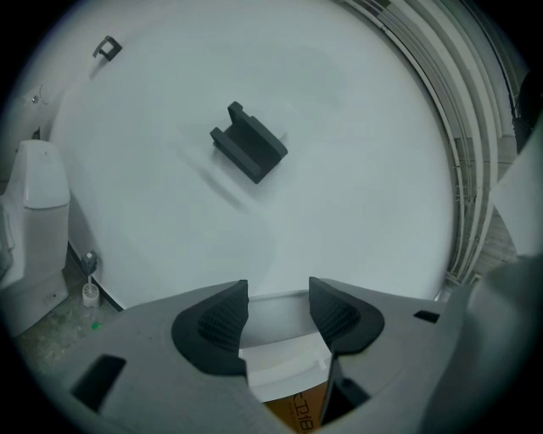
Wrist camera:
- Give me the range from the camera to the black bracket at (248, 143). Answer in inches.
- 11.3 inches
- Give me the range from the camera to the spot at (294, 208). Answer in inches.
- 14.8 inches
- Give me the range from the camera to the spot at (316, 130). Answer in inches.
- 13.4 inches
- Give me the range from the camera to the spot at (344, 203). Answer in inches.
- 15.9 inches
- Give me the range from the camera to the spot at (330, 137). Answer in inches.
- 13.8 inches
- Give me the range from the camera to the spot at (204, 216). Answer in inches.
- 13.1 inches
